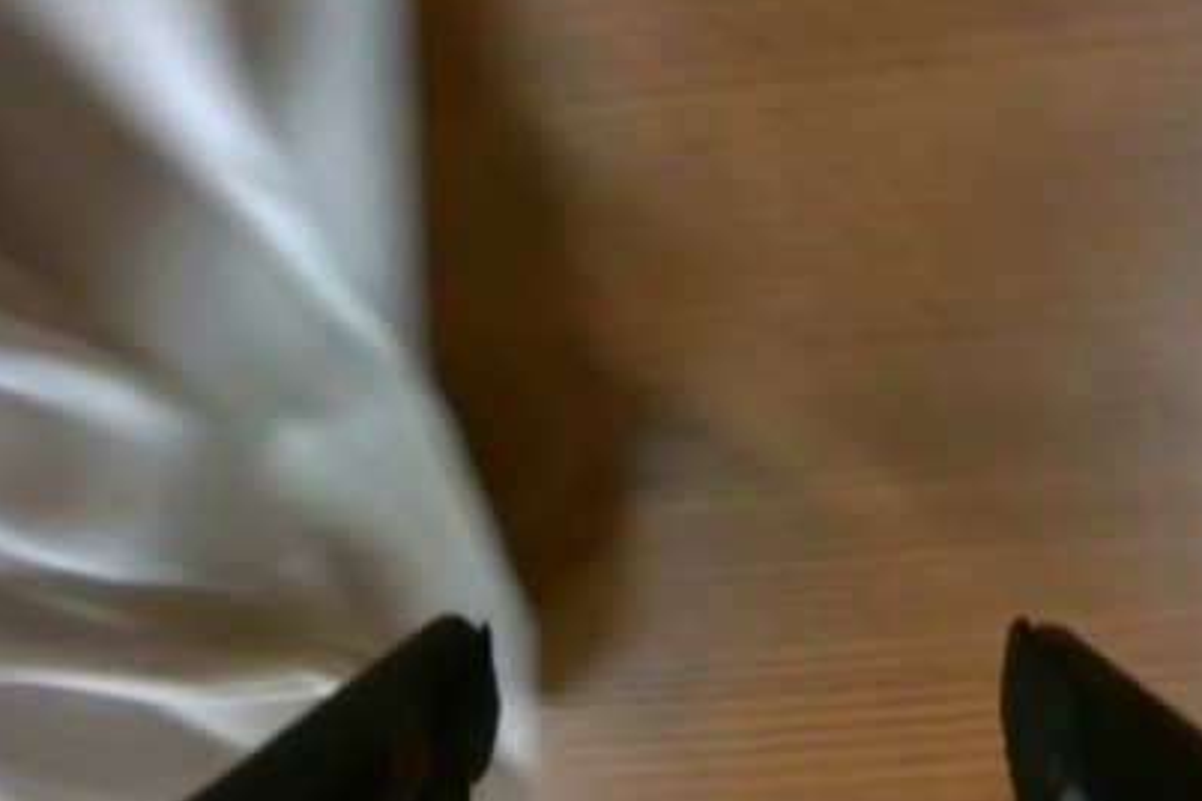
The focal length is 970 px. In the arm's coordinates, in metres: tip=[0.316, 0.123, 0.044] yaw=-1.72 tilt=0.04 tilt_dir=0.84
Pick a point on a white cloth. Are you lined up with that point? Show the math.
White cloth: pixel (103, 312)
Where the gripper would land: (760, 390)
Gap right in the picture ≈ -0.101 m
Gap up in the picture ≈ 0.010 m
Picture right, in the arm's axes = (cos(yaw), sin(yaw)) = (cos(-1.72), sin(-1.72)) = (-0.149, -0.989)
Picture up, in the arm's axes = (-sin(yaw), cos(yaw)) = (0.989, -0.149)
Move = gap right × picture right + gap up × picture up = -0.101 × (-0.149, -0.989) + 0.010 × (0.989, -0.149) = (0.025, 0.098) m
New position = tip + move = (0.316, 0.123) + (0.025, 0.098) = (0.341, 0.221) m
Distance to move = √(0.025² + 0.098²) = 0.101 m
Lined up (within 0.02 m)? 0.101 ≥ 0.02, so no
